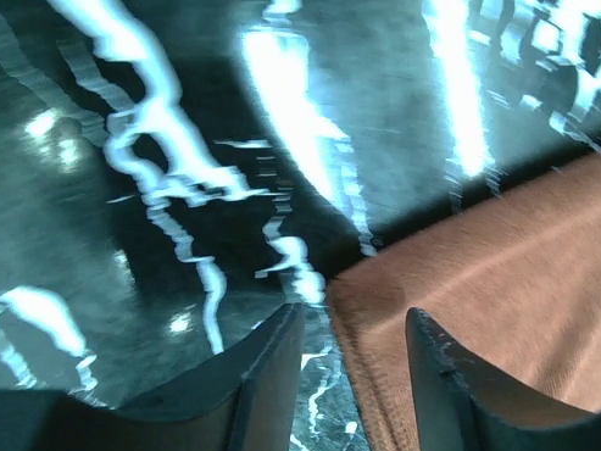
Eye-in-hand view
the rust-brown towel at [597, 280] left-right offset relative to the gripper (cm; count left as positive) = -11.1
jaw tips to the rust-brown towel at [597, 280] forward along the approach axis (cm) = 5.2
